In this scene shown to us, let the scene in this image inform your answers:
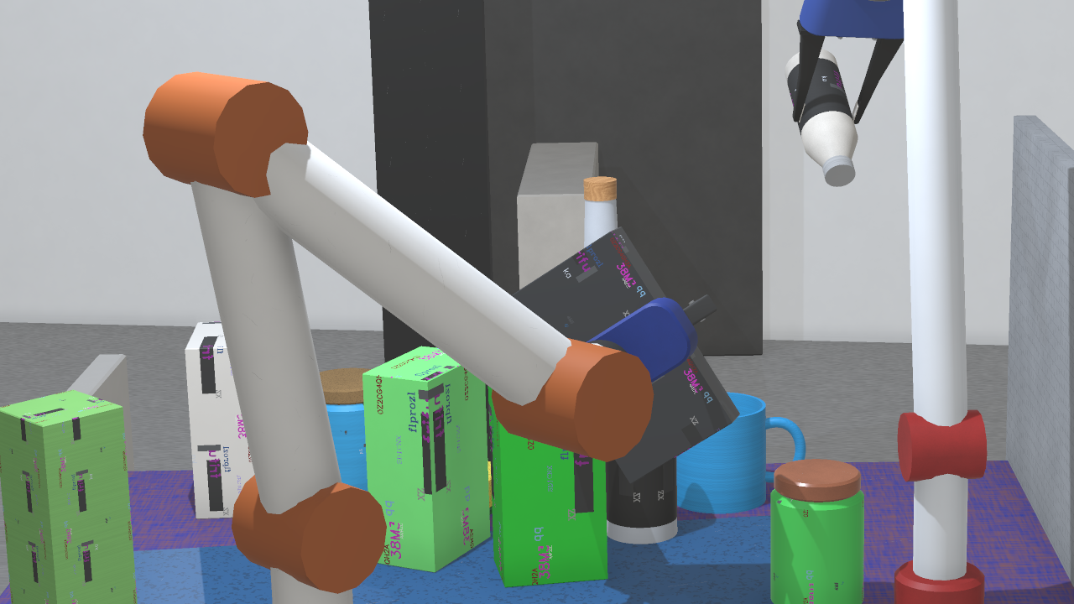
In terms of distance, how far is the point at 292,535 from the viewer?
1530 millimetres

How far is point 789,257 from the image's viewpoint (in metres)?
5.04

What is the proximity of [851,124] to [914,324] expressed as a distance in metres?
0.48

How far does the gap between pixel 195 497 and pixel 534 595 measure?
1.251 feet

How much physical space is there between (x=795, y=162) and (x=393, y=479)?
3.19 meters

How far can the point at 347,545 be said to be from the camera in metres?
1.55

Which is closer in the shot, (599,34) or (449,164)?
(449,164)

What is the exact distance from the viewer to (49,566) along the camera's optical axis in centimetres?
173.0

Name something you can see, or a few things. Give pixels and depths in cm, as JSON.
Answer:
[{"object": "bottle", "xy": [826, 119], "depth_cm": 218.5}, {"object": "box", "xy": [427, 457], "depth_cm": 188.6}]

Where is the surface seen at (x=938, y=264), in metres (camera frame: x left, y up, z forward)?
(-0.311, 0.029, 1.733)

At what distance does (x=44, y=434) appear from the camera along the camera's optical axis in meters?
1.70

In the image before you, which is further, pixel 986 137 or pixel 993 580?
pixel 986 137

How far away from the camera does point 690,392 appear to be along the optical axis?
1741 mm

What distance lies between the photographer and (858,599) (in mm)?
1791

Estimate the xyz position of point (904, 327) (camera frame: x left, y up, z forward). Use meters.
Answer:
(-0.825, -0.058, 5.028)

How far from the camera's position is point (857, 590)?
1786 millimetres

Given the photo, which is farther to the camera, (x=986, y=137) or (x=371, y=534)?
(x=986, y=137)

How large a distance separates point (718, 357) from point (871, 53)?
74.7 cm
